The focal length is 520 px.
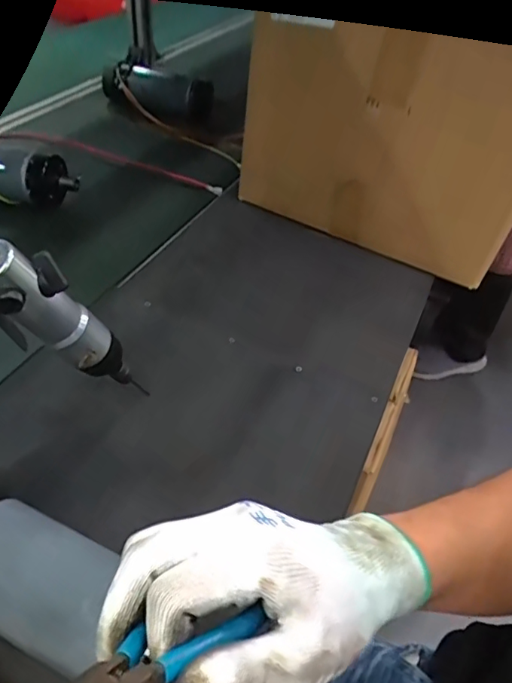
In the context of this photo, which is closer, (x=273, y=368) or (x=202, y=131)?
(x=273, y=368)

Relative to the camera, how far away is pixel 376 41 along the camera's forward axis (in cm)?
60.0

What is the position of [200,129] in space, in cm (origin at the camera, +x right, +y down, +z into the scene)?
(-11.3, -43.2, 105.1)

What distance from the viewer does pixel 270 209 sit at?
32.57 inches

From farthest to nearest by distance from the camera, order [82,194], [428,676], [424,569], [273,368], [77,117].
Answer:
[77,117]
[82,194]
[273,368]
[428,676]
[424,569]

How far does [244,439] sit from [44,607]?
26.7cm

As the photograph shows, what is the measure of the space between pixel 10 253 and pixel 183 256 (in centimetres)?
32.2

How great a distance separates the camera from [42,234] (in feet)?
2.460

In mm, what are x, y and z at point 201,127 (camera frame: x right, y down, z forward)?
(-111, -435, 1049)

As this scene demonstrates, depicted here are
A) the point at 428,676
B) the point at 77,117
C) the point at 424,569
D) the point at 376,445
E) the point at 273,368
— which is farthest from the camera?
the point at 77,117

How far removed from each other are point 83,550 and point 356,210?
54.6 cm

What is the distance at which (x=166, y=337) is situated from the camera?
23.49 inches

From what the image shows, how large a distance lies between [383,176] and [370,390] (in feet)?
0.834

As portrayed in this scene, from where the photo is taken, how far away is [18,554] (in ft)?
1.093

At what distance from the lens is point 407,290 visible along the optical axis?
0.774 m

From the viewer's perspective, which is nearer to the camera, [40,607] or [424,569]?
[424,569]

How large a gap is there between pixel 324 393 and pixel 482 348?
1441 mm

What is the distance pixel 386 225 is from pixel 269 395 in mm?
320

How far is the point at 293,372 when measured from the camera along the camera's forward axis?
0.566 metres

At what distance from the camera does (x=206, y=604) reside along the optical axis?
20.8cm

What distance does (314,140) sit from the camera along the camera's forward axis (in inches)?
26.47

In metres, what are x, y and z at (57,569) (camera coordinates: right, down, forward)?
(-0.128, 0.147, 0.332)

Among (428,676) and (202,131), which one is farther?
(202,131)
